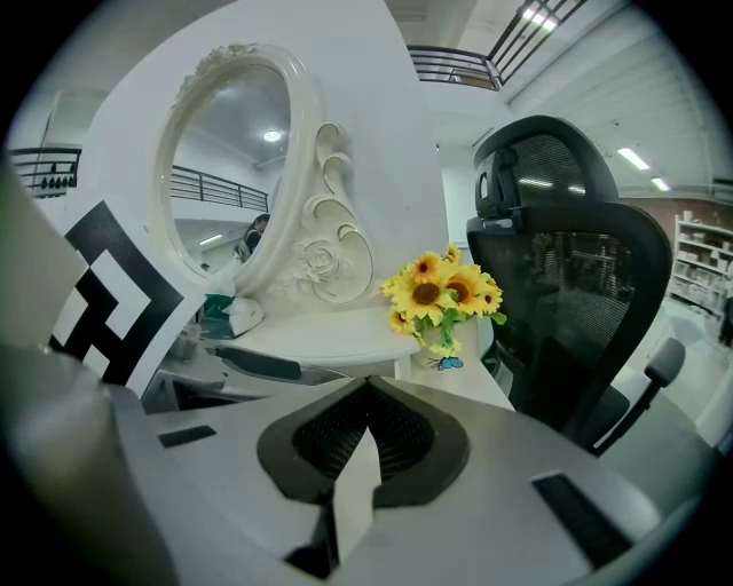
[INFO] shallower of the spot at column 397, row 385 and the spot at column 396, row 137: The spot at column 397, row 385.
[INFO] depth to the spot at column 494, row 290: 20 centimetres.
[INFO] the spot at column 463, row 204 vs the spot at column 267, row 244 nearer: The spot at column 267, row 244.
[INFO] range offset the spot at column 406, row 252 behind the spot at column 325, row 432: 25 centimetres.
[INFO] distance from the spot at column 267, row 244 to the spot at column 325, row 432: 30 centimetres.
